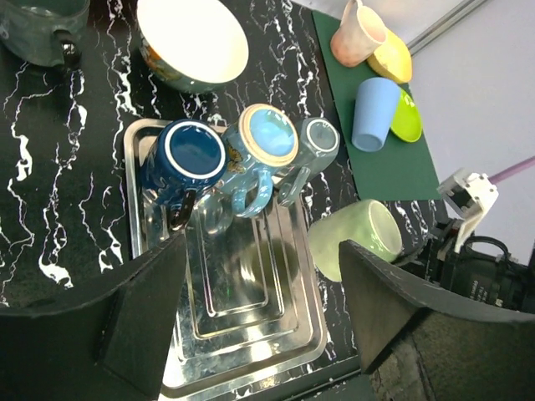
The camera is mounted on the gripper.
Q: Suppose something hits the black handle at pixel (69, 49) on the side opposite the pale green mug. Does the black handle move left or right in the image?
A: right
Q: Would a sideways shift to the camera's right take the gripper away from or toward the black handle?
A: away from
